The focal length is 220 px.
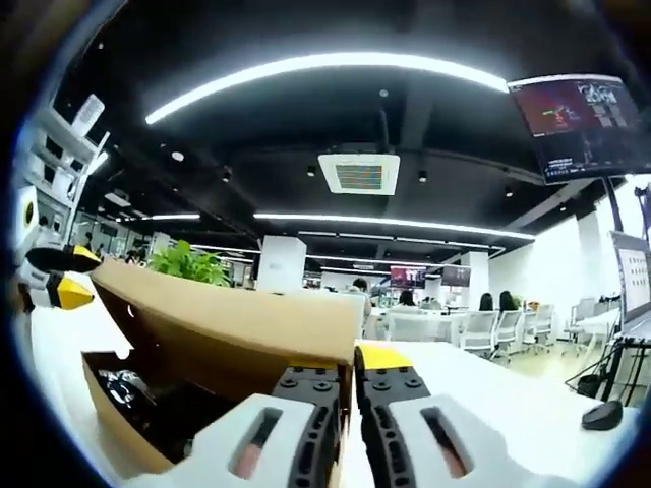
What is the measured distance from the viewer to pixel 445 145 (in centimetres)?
223.0

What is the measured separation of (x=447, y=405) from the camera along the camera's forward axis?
4.8 cm

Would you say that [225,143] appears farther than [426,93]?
Yes

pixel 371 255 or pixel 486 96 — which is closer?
pixel 486 96

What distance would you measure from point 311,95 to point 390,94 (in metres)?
0.775

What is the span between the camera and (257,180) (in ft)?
10.316

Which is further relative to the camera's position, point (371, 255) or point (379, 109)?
point (371, 255)

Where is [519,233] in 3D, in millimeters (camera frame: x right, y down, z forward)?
(4172, -333, 3779)

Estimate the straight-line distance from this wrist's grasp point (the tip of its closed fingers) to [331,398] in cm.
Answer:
7.0

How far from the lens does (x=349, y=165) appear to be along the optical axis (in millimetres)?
2440

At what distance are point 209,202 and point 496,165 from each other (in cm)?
523.1

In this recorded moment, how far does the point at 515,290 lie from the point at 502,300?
96.80 inches

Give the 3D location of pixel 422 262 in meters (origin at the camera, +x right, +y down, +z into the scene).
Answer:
(2.001, 0.385, 5.098)

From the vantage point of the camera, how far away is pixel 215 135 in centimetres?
213.4

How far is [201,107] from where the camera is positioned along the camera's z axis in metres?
1.646

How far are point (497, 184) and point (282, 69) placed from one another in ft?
10.889

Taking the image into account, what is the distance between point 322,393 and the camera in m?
0.061

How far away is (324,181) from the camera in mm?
3140

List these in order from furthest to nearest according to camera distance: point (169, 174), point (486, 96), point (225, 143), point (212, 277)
point (169, 174) > point (225, 143) > point (486, 96) > point (212, 277)

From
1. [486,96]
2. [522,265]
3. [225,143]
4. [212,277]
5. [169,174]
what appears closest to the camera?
[212,277]

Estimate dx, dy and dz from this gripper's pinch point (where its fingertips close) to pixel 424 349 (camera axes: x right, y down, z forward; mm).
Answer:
(367, 415, 731)

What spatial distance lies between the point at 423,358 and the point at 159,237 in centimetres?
689.0

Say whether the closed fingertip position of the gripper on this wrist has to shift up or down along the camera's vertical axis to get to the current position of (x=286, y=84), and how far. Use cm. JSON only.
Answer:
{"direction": "up", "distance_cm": 163.1}

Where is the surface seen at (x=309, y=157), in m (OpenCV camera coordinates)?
(-0.432, -1.189, 2.620)

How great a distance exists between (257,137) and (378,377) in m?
2.830

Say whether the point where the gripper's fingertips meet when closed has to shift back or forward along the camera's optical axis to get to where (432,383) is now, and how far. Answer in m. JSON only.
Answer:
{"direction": "forward", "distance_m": 0.309}

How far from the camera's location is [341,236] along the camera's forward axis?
15.956 feet
